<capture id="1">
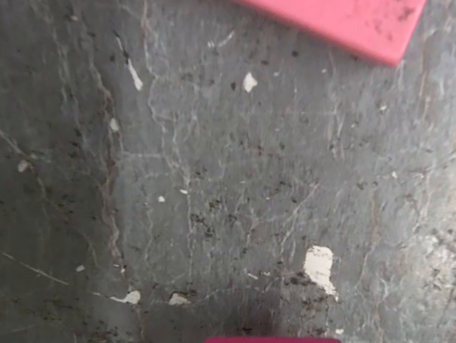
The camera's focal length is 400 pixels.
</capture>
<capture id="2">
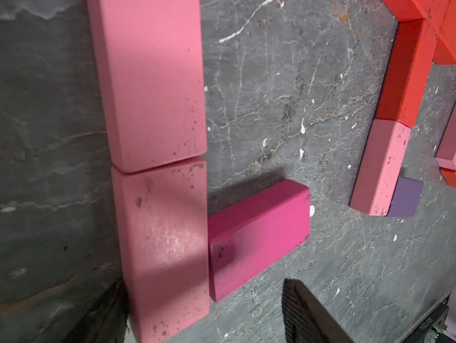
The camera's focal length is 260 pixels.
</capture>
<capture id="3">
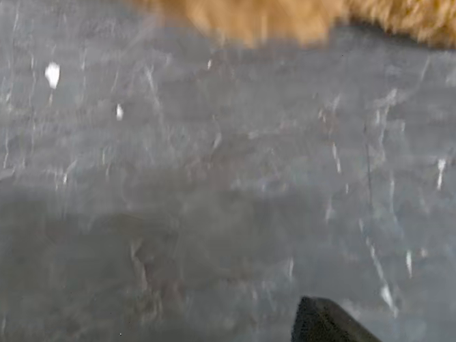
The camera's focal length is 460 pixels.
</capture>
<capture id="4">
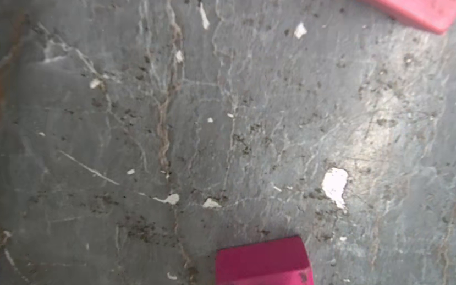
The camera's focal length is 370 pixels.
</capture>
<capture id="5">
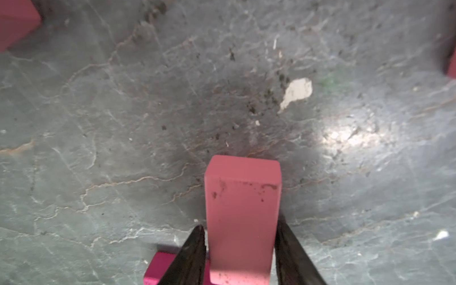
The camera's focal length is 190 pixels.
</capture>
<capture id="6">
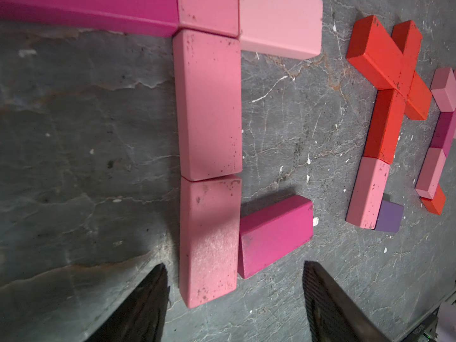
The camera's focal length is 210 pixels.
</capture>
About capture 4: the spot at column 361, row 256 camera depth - 124mm.
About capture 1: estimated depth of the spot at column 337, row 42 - 76mm.
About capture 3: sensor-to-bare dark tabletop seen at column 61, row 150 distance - 168mm.
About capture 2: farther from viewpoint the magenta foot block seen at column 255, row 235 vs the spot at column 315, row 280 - The spot at column 315, row 280.
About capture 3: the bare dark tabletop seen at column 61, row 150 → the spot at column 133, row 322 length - 62mm.
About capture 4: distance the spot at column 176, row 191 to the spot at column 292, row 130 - 40mm.
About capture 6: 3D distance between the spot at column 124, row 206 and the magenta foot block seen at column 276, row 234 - 87mm.
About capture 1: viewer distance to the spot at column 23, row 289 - 112mm.
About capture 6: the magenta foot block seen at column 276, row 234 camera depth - 133mm.
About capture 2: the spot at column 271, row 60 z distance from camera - 115mm.
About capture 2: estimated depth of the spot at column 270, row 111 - 122mm.
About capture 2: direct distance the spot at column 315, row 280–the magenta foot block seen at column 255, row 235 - 101mm.
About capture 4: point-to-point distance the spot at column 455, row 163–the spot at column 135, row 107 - 95mm.
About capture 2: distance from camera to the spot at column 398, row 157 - 187mm.
